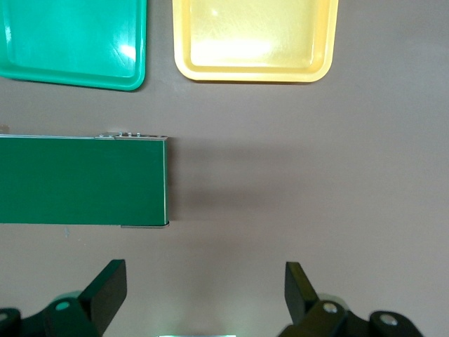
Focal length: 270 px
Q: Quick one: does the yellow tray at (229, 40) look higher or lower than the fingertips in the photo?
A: higher
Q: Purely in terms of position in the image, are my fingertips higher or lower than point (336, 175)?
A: lower
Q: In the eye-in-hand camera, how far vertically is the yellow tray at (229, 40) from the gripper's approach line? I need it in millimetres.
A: 245 millimeters up
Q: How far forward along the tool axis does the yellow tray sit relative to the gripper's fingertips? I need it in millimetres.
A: about 331 millimeters
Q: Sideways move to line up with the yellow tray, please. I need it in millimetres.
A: 20 millimeters to the right
